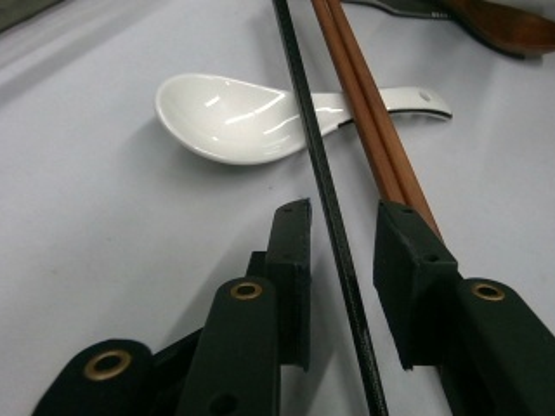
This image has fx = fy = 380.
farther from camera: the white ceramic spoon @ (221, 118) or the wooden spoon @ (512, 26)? the wooden spoon
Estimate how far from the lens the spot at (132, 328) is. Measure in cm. 11.1 cm
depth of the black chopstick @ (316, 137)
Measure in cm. 14.2 cm
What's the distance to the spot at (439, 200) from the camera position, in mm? 149 mm
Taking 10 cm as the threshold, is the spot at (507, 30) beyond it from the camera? yep
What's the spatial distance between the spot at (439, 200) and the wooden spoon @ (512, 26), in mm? 136 mm
